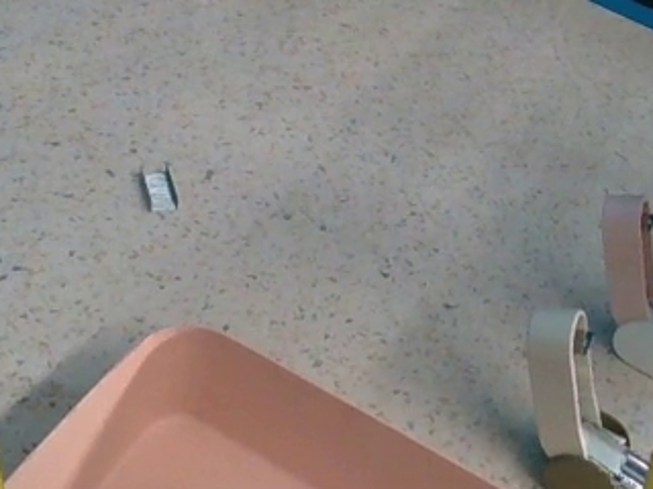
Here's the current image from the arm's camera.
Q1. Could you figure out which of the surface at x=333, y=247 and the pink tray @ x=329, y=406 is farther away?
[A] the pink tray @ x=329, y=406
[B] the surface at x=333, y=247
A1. B

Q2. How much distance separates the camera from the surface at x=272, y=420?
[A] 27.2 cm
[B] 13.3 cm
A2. A

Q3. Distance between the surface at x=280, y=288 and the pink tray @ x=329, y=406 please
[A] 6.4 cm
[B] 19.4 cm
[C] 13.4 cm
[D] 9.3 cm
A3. D

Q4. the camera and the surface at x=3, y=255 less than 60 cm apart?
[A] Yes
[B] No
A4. A

